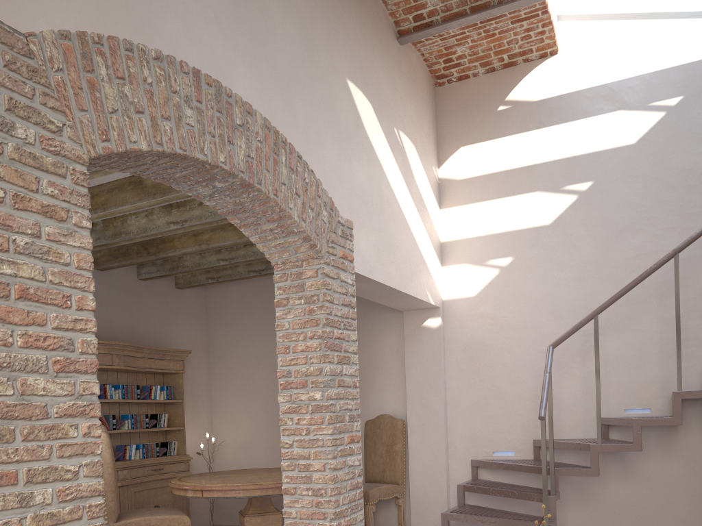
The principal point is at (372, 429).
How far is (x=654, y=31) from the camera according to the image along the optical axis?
517 cm

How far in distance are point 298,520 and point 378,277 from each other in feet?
6.36

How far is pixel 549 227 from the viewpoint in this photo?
5.59 metres

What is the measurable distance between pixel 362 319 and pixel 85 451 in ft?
14.5

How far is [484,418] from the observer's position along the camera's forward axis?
591cm

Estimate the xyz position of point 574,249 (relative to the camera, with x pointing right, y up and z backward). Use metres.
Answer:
(1.79, 1.59, -5.50)

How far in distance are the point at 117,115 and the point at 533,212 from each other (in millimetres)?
4081

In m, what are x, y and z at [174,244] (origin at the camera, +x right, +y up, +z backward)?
(-1.73, 1.61, -5.43)

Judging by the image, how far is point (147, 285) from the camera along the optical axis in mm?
6467

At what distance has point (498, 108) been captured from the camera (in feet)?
18.9

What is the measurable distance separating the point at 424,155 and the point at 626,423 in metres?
3.01

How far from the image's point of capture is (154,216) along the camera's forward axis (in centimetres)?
481

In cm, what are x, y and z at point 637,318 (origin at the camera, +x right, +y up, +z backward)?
(226, 94, -530)

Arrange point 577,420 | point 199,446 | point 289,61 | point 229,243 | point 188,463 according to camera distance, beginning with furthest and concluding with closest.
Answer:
point 199,446 → point 188,463 → point 577,420 → point 229,243 → point 289,61

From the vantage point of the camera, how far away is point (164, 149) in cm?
271

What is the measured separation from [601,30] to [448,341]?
9.65 feet

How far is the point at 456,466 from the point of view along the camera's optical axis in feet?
19.8

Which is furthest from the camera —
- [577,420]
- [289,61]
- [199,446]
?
[199,446]

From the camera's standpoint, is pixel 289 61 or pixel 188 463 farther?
pixel 188 463

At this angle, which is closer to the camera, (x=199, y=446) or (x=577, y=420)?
(x=577, y=420)

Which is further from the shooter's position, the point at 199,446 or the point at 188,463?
the point at 199,446

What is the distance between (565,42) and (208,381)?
4.95 metres

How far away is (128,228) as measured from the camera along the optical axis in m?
4.93
